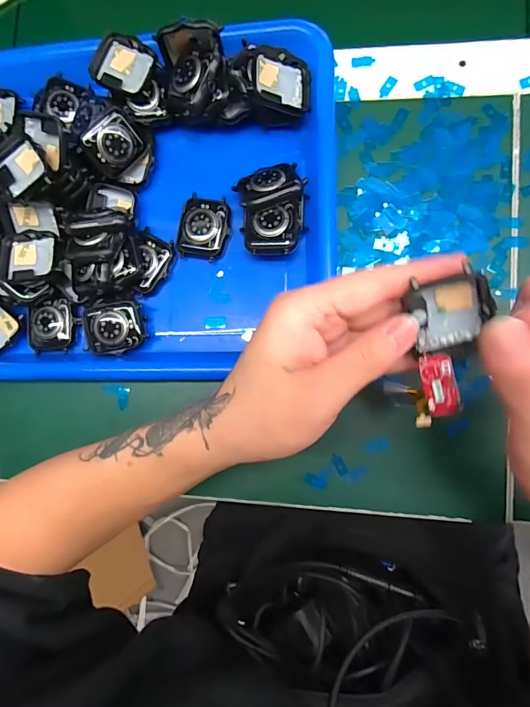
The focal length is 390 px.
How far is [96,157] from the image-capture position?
280mm

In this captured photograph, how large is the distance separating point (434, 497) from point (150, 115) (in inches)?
13.60

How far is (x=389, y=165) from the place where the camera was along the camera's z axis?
11.26 inches

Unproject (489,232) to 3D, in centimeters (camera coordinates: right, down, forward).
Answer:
(15.8, -8.6, 27.4)

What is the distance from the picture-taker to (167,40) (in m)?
0.270

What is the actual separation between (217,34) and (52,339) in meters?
0.247

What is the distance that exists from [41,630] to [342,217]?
1.121 feet

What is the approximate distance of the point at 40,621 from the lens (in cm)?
25.2

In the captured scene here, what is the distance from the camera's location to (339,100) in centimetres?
29.3

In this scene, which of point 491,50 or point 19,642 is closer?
point 19,642

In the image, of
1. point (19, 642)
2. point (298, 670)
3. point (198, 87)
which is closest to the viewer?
point (19, 642)

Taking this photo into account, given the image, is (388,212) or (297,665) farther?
(297,665)

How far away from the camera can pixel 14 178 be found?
27.3 centimetres

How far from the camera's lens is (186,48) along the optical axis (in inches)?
10.84

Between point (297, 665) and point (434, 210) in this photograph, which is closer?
point (434, 210)

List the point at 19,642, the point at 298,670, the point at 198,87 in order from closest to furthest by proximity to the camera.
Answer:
the point at 19,642 → the point at 198,87 → the point at 298,670

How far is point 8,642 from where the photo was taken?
223mm

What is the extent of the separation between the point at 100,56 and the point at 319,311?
0.851ft

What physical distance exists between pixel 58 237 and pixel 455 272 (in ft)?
0.854

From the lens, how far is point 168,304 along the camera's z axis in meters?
0.300

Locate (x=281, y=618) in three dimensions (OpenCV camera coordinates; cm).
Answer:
(1.5, 24.0, 35.3)

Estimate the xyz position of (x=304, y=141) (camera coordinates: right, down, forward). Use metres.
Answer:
(0.029, -0.156, 0.286)

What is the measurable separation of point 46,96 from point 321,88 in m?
0.208
